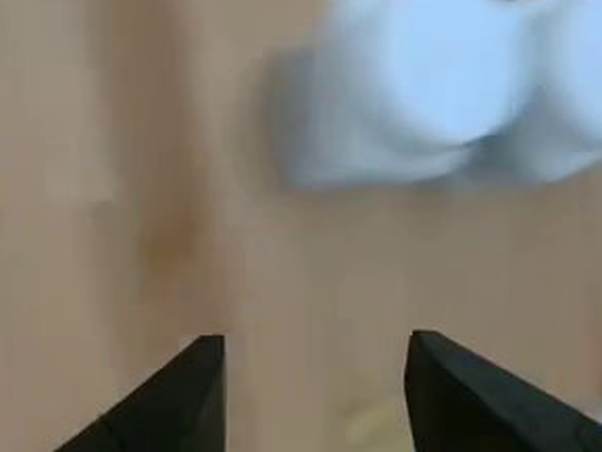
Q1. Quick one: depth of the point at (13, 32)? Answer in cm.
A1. Approx. 33.4 cm

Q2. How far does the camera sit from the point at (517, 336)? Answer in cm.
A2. Approx. 41.9 cm

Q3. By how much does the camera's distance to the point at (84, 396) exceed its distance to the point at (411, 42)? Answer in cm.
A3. Approx. 16.6 cm

